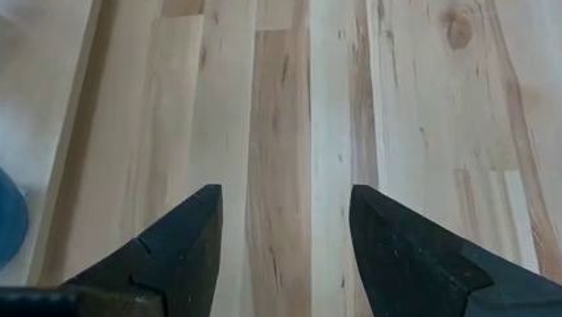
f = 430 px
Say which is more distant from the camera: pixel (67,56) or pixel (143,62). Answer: pixel (143,62)
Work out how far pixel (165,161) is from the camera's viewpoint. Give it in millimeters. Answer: 304
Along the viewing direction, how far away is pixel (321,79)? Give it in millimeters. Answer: 316
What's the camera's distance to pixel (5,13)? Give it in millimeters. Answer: 307
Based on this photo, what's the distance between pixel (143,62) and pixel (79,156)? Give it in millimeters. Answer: 89
